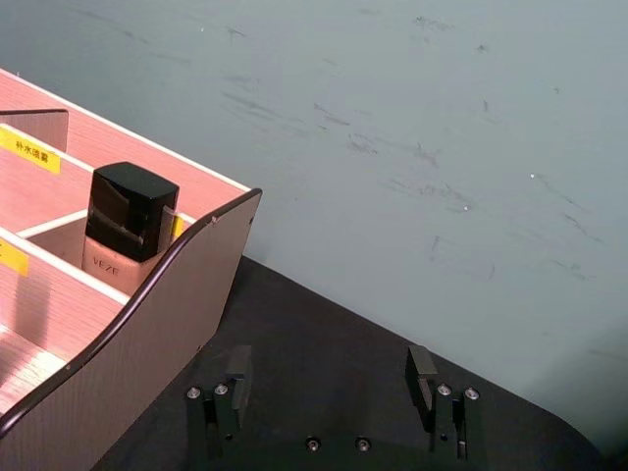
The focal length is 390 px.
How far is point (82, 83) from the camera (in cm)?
45.8
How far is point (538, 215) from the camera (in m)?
0.357
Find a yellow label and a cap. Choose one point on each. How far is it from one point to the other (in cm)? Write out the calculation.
Yellow label: pixel (18, 144), depth ≈ 24.8 cm
Cap: pixel (131, 200), depth ≈ 19.3 cm
Difference in the image plane ≈ 10.8 cm
Depth difference = 24.8 − 19.3 = 5.5 cm
Total distance = √(difference in the image plane² + depth difference²) = √(10.8² + 5.5²) = 12.1 cm
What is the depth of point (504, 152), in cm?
34.8
